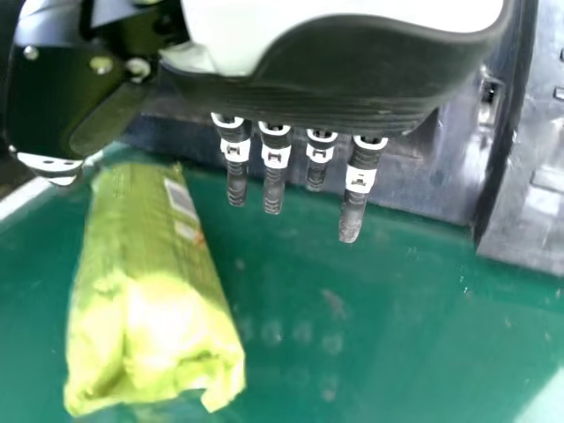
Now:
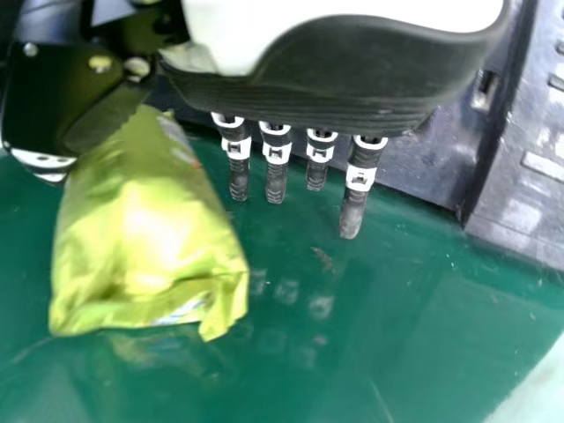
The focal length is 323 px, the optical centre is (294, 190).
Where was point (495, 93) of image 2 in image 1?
[500, 106]
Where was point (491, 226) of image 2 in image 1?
[503, 245]
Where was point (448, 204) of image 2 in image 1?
[461, 221]
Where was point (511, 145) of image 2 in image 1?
[519, 166]
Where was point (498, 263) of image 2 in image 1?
[513, 280]
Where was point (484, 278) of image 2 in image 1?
[498, 300]
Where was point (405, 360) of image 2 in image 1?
[416, 400]
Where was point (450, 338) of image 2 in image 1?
[462, 372]
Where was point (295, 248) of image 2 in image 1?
[308, 289]
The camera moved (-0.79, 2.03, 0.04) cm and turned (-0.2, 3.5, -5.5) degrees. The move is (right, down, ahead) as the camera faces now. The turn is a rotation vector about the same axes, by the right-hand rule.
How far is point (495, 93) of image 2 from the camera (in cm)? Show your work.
Same point in image 1: (500, 106)
Lens distortion: too large to triangulate
Depth ≈ 16.0 cm
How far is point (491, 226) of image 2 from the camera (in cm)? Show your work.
Same point in image 1: (503, 245)
Lens distortion: too large to triangulate
Depth ≈ 16.2 cm
